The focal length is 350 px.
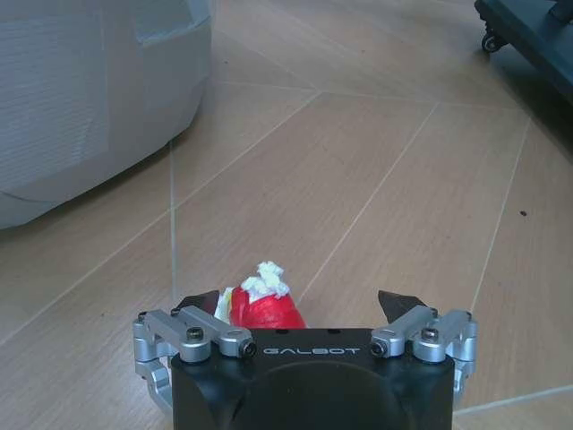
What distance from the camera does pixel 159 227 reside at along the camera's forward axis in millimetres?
313

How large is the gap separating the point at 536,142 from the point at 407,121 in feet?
0.74

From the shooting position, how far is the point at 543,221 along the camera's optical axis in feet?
1.43

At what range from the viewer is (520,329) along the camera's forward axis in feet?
1.10

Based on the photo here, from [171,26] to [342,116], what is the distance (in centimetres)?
26.7

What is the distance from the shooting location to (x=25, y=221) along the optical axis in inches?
10.07

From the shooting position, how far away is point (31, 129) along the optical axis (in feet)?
0.69

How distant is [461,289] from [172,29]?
1.142ft

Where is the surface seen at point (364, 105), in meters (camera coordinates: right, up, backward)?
(0.119, 0.158, -0.493)

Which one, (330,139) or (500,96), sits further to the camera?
(500,96)

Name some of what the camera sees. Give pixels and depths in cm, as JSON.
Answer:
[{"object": "white perforated appliance", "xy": [89, 98], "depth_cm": 22.7}]

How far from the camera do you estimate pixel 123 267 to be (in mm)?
285

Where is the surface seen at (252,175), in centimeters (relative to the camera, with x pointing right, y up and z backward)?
(-3.0, 4.4, -37.1)

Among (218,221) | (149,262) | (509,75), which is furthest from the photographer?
(509,75)

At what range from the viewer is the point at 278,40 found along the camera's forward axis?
0.55 meters

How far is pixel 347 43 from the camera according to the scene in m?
0.59

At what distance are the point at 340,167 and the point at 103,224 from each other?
255 millimetres

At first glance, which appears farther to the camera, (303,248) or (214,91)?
(214,91)
